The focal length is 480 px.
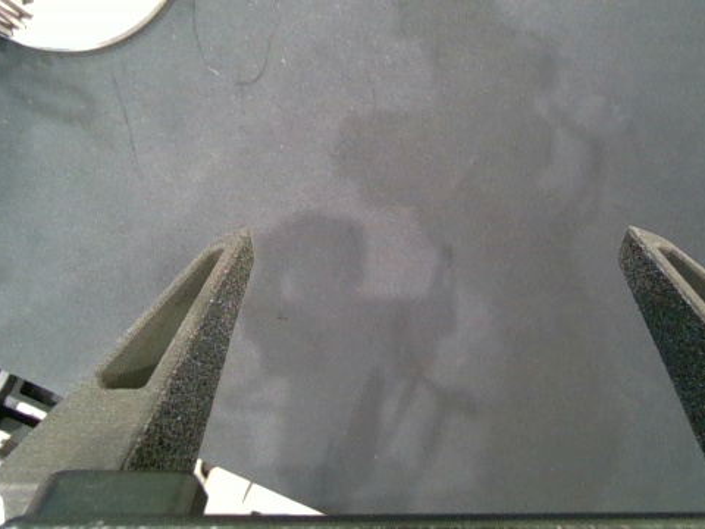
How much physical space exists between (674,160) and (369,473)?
0.955ft

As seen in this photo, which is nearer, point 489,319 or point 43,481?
point 43,481

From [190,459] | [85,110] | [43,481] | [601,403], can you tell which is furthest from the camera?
[601,403]

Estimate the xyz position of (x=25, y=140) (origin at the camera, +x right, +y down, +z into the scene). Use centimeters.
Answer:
(-18.3, -7.0, 28.3)

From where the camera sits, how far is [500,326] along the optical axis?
307 mm

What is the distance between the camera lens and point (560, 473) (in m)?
0.319

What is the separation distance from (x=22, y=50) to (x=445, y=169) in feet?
0.812

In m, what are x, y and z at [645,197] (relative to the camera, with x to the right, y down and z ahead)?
(0.196, -0.045, 0.302)

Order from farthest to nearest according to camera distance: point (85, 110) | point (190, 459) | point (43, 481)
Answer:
point (85, 110)
point (190, 459)
point (43, 481)

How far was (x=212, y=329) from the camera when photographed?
3.91 inches

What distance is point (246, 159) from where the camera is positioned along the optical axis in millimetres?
289

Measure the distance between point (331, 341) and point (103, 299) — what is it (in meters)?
0.137

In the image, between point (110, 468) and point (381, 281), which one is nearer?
point (110, 468)

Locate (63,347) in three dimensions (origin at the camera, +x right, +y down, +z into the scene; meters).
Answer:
(-0.170, 0.049, 0.296)

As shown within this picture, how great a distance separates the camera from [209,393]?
100 millimetres

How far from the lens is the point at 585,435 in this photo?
0.317 m

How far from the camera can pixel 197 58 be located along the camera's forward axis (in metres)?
0.282

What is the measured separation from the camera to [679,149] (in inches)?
11.78

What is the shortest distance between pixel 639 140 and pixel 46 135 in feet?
1.186

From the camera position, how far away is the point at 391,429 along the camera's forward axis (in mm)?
311

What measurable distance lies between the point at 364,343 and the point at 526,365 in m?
0.110

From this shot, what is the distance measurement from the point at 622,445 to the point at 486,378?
0.374 feet

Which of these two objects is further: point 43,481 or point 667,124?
point 667,124
